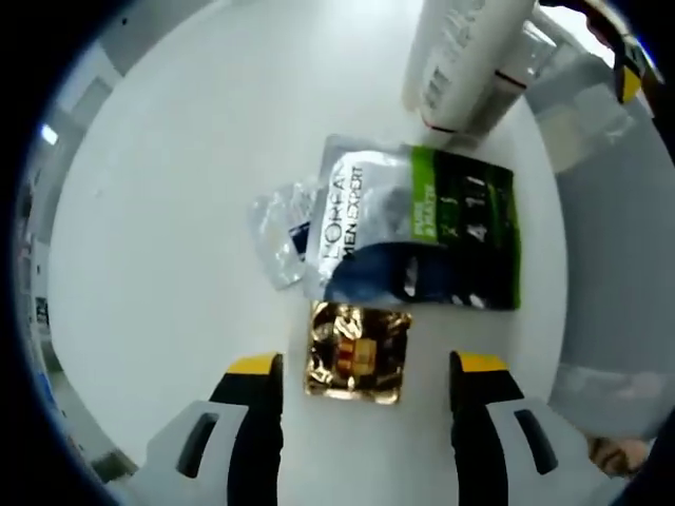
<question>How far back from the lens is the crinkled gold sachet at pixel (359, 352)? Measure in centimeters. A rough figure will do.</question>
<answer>Looks like 13 cm.</answer>
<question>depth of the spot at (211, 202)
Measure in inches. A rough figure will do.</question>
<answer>I'd estimate 6 in.</answer>
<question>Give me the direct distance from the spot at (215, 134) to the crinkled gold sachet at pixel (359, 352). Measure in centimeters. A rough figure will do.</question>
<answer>About 22 cm apart.</answer>
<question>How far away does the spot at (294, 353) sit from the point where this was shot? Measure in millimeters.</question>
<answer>I'd estimate 130 mm.</answer>
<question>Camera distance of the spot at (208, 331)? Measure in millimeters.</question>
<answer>That's 130 mm.</answer>
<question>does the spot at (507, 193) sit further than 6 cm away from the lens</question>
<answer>Yes</answer>
